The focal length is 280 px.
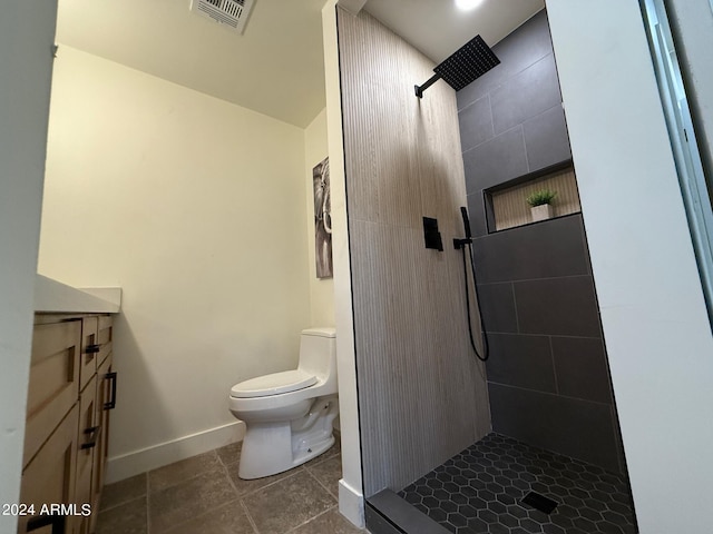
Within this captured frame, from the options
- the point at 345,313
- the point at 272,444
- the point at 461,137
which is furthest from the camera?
the point at 461,137

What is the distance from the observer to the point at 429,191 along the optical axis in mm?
1653

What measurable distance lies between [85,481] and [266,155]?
210 centimetres

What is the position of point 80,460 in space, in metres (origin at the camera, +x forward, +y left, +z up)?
(0.77, 0.74, -0.52)

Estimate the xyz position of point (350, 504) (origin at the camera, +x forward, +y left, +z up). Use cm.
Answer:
(117, 3, -98)

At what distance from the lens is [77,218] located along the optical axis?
1.56 m

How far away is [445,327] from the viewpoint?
1573mm

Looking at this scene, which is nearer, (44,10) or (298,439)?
(44,10)

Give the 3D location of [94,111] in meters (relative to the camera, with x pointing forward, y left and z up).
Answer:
(1.68, 1.55, 0.92)

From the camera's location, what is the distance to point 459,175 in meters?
1.91

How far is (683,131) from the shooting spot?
0.39m

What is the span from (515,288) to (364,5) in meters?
1.74

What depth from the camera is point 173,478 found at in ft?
4.93

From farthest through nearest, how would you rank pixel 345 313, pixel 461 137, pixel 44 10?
pixel 461 137 → pixel 345 313 → pixel 44 10

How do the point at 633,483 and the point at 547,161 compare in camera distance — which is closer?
the point at 633,483

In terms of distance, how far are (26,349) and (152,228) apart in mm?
1769

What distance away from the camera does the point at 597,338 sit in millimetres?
1334

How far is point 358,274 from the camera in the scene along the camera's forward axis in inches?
49.2

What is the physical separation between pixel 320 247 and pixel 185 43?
1.47m

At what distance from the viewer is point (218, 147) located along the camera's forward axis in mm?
2070

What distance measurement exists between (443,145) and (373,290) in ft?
3.79

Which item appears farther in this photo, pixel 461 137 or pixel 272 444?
pixel 461 137

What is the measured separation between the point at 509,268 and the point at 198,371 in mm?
2021
